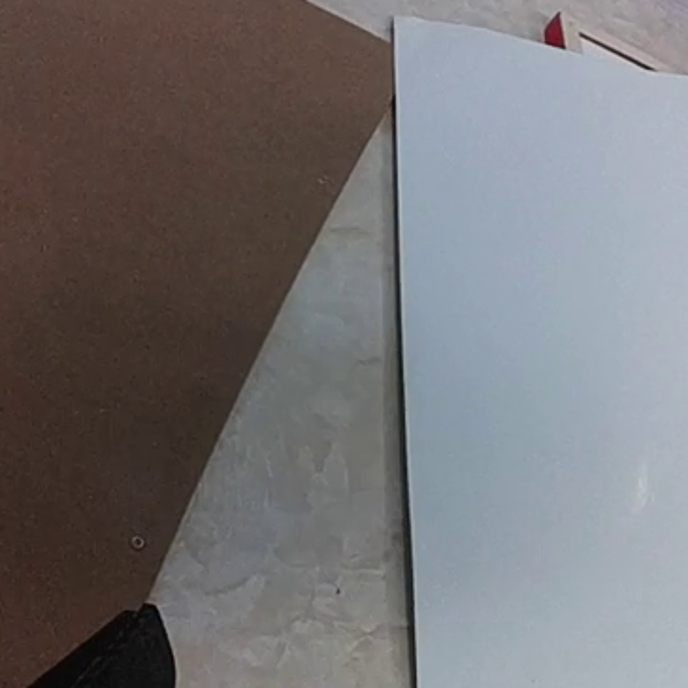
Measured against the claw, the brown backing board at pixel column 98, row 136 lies left.
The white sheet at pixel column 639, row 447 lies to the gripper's right.
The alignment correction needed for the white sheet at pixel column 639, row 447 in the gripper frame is 10.0 cm right and 10.4 cm down.
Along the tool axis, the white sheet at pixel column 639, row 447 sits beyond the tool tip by 18.9 cm.
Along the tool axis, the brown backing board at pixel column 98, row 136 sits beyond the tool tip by 20.9 cm.
